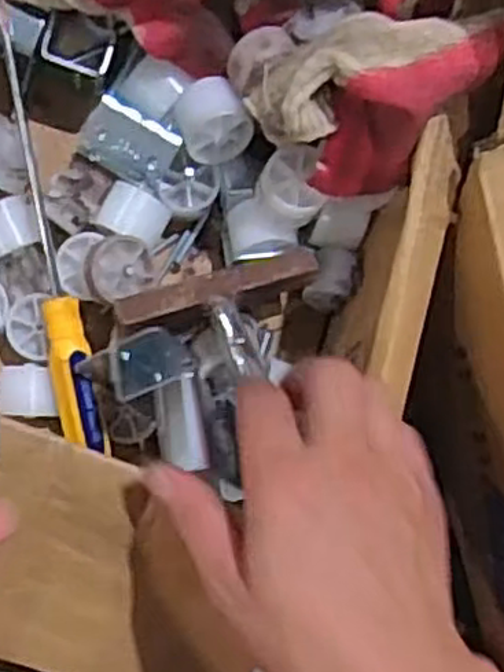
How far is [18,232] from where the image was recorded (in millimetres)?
446

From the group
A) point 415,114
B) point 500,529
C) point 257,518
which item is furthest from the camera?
point 500,529

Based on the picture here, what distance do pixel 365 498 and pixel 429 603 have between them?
0.043 meters

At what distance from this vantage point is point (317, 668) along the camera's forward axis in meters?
0.293

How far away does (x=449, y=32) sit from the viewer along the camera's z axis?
0.372 metres

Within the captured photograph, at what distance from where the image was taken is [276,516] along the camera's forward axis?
30.9 cm

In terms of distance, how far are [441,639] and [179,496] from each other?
0.111 m

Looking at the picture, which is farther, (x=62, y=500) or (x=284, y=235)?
(x=284, y=235)

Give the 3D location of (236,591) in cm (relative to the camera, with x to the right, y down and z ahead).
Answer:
(-0.5, 9.3, 31.3)

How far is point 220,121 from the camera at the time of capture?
446mm

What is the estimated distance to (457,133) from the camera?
1.333 feet

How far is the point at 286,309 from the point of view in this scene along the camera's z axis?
49.7 cm

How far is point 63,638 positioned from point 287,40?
1.014 feet

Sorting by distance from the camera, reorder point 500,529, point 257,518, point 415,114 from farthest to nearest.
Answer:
point 500,529 → point 415,114 → point 257,518

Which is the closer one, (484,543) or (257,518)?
(257,518)

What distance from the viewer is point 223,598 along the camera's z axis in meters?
0.316

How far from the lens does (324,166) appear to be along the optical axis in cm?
41.8

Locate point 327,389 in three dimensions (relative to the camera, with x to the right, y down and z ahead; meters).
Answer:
(0.029, 0.021, 0.345)

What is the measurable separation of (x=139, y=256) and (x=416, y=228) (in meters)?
0.138

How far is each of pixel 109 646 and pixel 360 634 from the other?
17.3 centimetres

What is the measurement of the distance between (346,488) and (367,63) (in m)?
0.180

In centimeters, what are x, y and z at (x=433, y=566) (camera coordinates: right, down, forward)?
(6.6, 8.5, 32.0)

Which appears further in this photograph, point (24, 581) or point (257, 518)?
point (24, 581)
